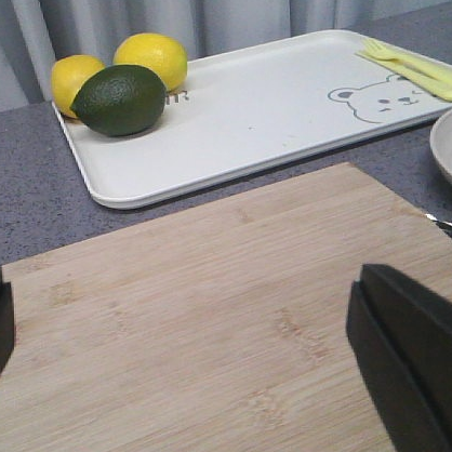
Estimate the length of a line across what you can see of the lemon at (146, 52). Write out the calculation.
Physical size: about 7.4 cm
Edges: (124, 41), (186, 72)
Apparent size = sqrt((186 - 124)^2 + (72 - 41)^2) = 69 px
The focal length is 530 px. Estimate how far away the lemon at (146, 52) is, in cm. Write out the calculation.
Distance from the camera = focal length * physical size / apparent size = 530 * 7.4 / 69 = 56.8 cm
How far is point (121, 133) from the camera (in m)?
0.49
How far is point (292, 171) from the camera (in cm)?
41.7
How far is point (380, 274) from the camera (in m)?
0.10
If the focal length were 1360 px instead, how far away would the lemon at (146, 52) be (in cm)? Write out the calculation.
Distance from the camera = focal length * physical size / apparent size = 1360 * 7.4 / 69 = 145.9 cm
